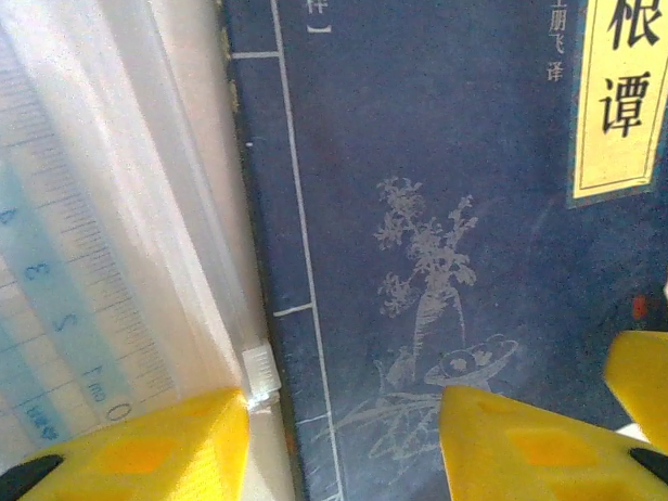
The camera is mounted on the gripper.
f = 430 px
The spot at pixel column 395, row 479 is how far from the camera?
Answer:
That's 4.4 inches.
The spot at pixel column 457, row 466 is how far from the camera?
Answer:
That's 3.2 inches.
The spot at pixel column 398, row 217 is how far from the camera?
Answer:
That's 3.7 inches.
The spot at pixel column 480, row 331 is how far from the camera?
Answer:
That's 4.3 inches.
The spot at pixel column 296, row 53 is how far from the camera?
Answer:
That's 3.1 inches.
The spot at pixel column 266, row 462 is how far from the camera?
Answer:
That's 3.9 inches.
